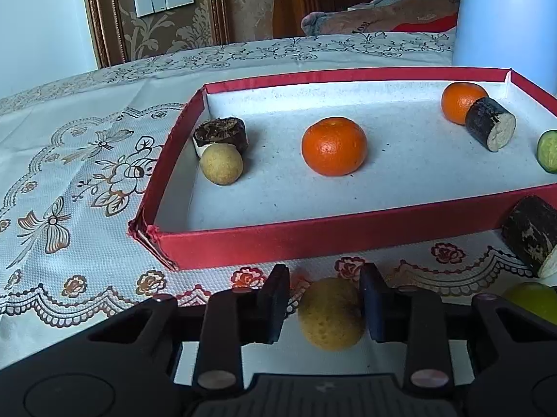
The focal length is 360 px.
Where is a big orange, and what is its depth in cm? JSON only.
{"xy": [334, 146], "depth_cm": 23.0}
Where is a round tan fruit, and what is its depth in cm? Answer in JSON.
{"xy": [330, 317], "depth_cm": 12.9}
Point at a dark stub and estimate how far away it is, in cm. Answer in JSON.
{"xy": [490, 123], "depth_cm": 25.0}
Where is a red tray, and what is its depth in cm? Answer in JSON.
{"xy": [328, 237], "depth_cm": 17.6}
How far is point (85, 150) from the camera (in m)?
0.300
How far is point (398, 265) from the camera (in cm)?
18.1
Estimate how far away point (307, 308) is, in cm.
13.4
